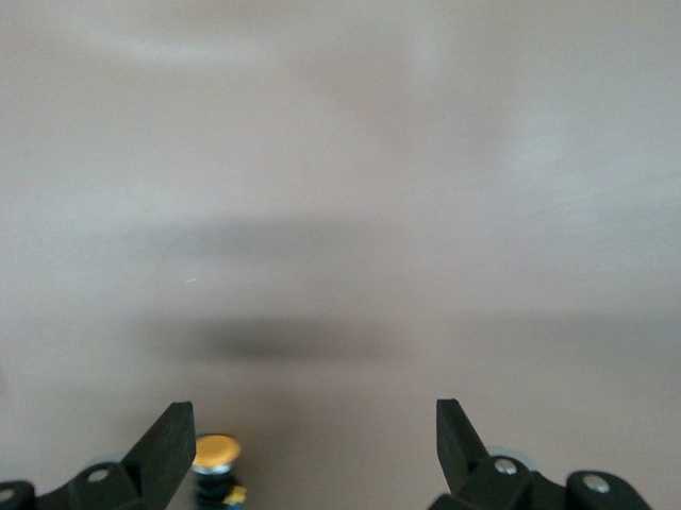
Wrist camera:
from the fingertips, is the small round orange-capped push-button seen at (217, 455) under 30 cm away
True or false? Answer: true
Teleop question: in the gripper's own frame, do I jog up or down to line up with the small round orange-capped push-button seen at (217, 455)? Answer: down
